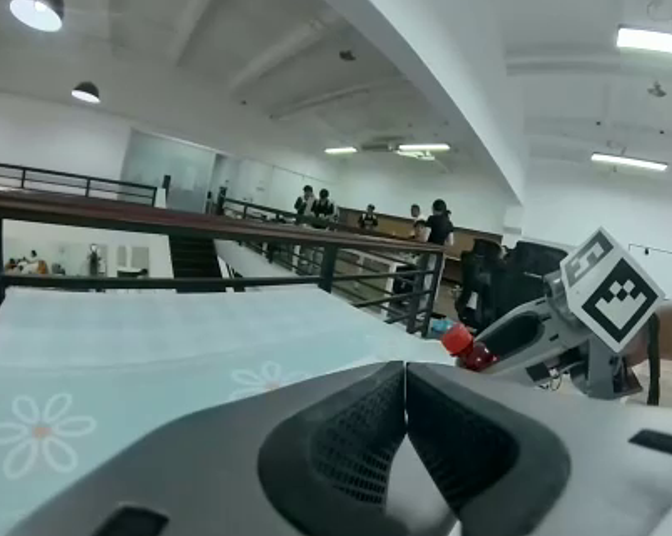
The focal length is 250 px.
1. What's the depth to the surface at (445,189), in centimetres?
about 517.0 centimetres
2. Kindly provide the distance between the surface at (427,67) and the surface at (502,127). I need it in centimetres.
about 199.6 centimetres
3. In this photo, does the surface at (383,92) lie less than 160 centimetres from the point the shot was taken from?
no
